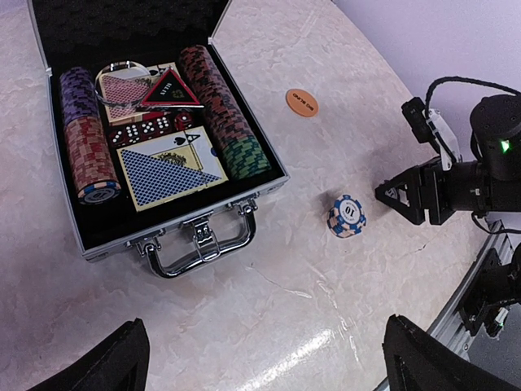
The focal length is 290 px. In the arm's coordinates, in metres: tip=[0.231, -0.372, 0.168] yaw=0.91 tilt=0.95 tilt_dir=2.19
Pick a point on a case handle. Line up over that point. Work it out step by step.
Case handle: at (210, 248)
Spot straight below the gripper: (197, 327)
Offset right in the image ≈ 0.007 m
Offset up in the image ≈ 0.070 m
Image right, in the arm's axes = (cos(yaw), sin(yaw)) = (cos(0.91), sin(0.91)) = (0.614, 0.790)
Image up, in the arm's axes = (-sin(yaw), cos(yaw)) = (-0.790, 0.614)
Move = offset right × image right + offset up × image up = 0.007 × (0.614, 0.790) + 0.070 × (-0.790, 0.614) = (-0.051, 0.049) m
Target = tip + move = (0.231, -0.372) + (-0.051, 0.049) = (0.180, -0.323) m
Length of the move = √((-0.051)² + 0.049²) = 0.071 m
Lined up to begin with (within 0.02 m)? 0.071 ≥ 0.02, so no
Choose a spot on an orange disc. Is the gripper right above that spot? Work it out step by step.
Orange disc: at (301, 101)
Spot straight below the gripper: (197, 327)
Offset right in the image ≈ 0.121 m
Offset up in the image ≈ 0.286 m
Image right, in the arm's axes = (cos(yaw), sin(yaw)) = (cos(0.91), sin(0.91)) = (0.614, 0.790)
Image up, in the arm's axes = (-sin(yaw), cos(yaw)) = (-0.790, 0.614)
Move = offset right × image right + offset up × image up = 0.121 × (0.614, 0.790) + 0.286 × (-0.790, 0.614) = (-0.152, 0.271) m
Target = tip + move = (0.231, -0.372) + (-0.152, 0.271) = (0.079, -0.101) m
Length of the move = √((-0.152)² + 0.271²) = 0.311 m
Lined up (within 0.02 m)? 0.311 ≥ 0.02, so no
